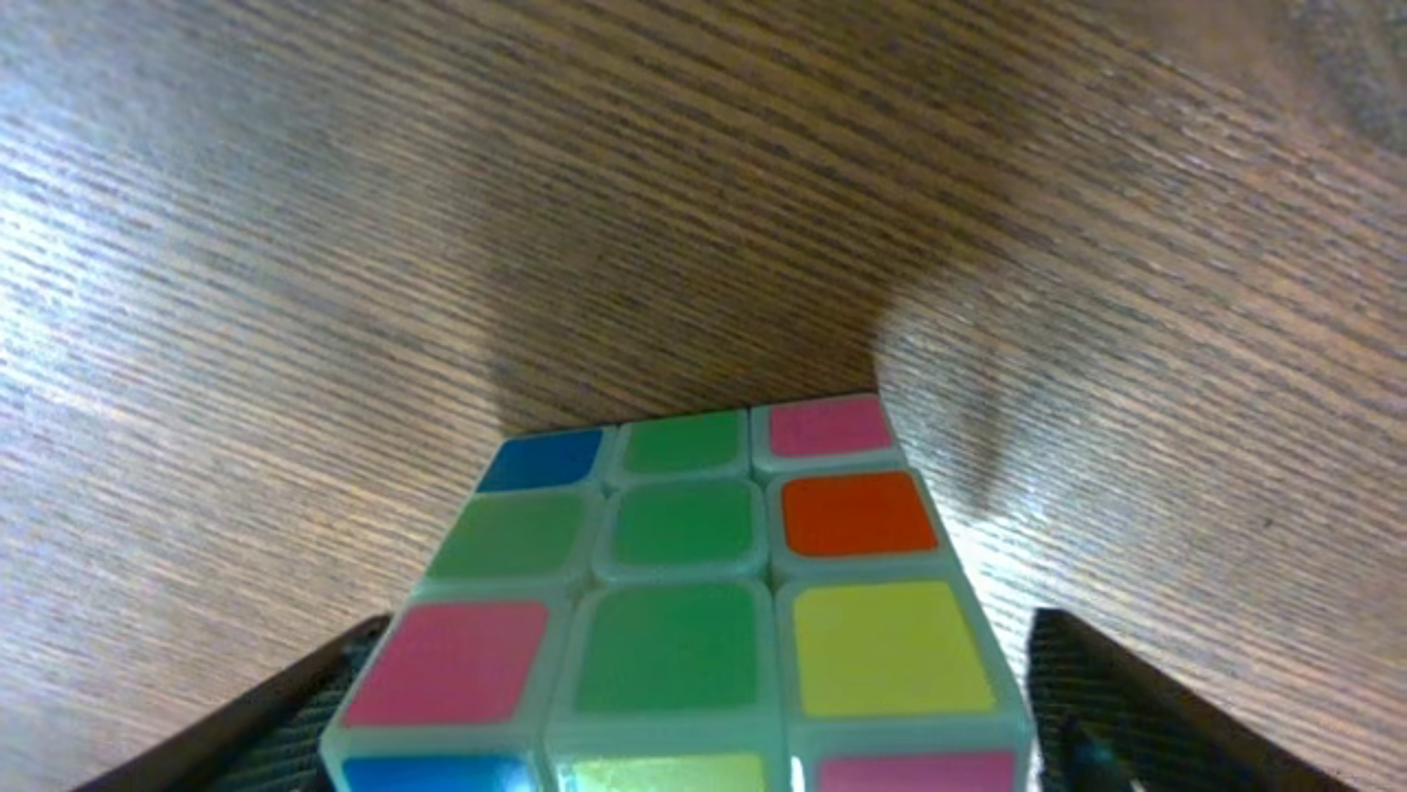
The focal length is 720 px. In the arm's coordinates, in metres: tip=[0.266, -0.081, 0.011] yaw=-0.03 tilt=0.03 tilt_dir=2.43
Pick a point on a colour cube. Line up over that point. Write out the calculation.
Colour cube: at (687, 537)
Spot straight below the gripper: (700, 553)
Error right in the picture ≈ -0.001 m
Error up in the picture ≈ 0.025 m
Picture right, in the arm's axes = (cos(yaw), sin(yaw)) = (cos(-0.03), sin(-0.03)) = (1.000, -0.030)
Picture up, in the arm's axes = (-sin(yaw), cos(yaw)) = (0.030, 1.000)
Move = error right · picture right + error up · picture up = -0.001 · (1.000, -0.030) + 0.025 · (0.030, 1.000) = (0.000, 0.025) m
New position = tip + move = (0.266, -0.081) + (0.000, 0.025) = (0.266, -0.056) m
Length of the move = √(0.000² + 0.025²) = 0.025 m
Lined up before moving (within 0.02 m)? 0.025 ≥ 0.02, so no
